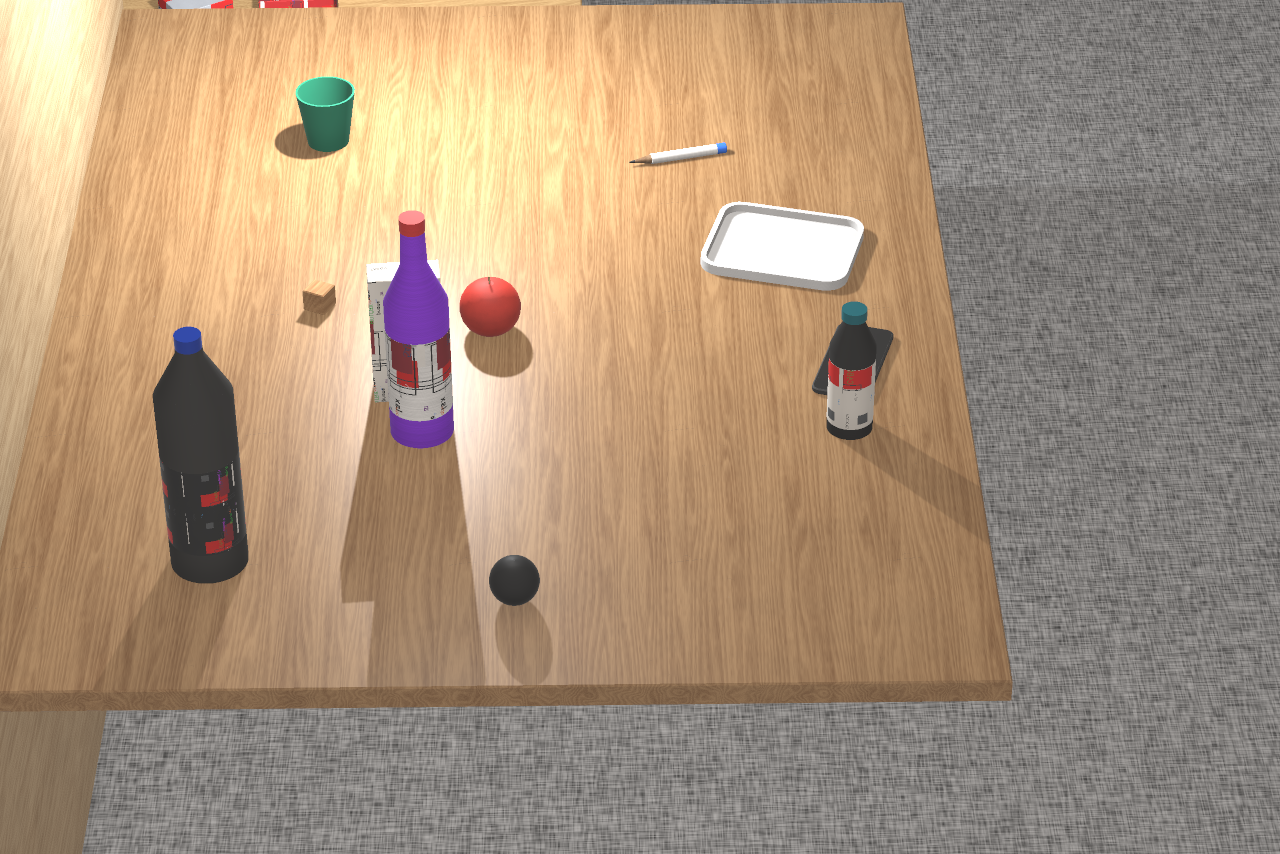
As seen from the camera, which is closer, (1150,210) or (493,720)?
(493,720)

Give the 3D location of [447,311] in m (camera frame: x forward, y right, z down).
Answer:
(3.833, -0.224, -0.134)

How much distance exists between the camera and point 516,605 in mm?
3665

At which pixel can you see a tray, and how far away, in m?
(782, 246), 4.257 m

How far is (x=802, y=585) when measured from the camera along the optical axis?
3.707 meters

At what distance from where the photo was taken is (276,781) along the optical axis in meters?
4.433

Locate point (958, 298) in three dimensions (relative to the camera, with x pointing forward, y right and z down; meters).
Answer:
(5.355, 0.517, -0.209)

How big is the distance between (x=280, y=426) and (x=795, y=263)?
71.8 cm

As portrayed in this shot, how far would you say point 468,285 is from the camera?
13.404 ft

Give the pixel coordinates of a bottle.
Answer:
(851, 375)

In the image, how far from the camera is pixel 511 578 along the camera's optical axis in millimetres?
3642

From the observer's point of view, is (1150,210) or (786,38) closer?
(786,38)

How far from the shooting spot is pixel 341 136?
4.441m

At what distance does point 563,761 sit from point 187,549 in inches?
36.64

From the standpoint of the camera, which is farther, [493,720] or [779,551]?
[493,720]

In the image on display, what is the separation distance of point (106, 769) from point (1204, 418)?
177.9cm

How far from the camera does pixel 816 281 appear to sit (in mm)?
4175

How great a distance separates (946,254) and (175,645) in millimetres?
2162

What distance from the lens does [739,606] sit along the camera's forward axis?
367.7 cm
